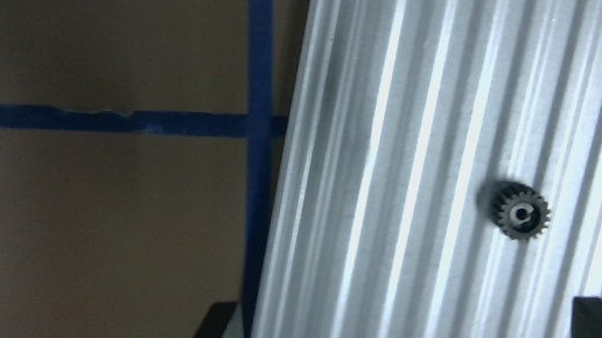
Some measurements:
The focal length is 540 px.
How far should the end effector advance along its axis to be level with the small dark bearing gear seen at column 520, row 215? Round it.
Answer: 6 centimeters.
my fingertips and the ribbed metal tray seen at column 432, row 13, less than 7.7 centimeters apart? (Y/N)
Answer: N
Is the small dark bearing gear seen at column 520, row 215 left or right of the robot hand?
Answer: My answer: right.
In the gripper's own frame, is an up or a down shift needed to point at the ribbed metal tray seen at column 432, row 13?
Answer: Move the gripper up.
